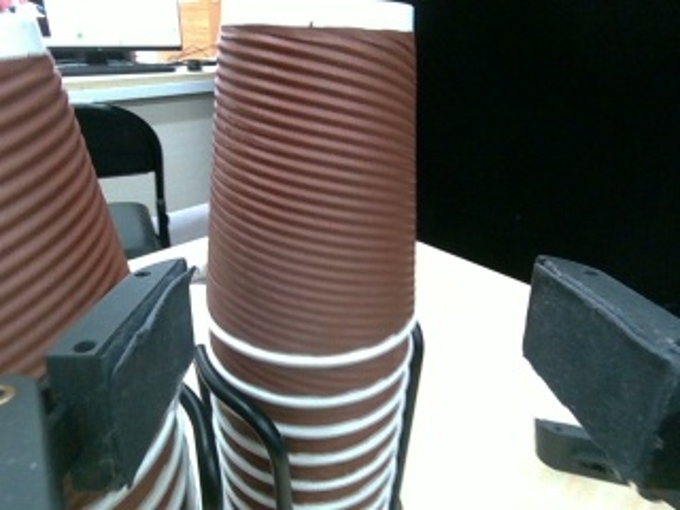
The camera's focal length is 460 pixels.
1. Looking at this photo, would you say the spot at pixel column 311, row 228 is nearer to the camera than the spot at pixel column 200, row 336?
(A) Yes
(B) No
(A)
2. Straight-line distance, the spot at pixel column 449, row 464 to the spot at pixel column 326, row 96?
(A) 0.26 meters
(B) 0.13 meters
(A)
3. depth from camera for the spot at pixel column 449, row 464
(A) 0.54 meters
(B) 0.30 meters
(B)
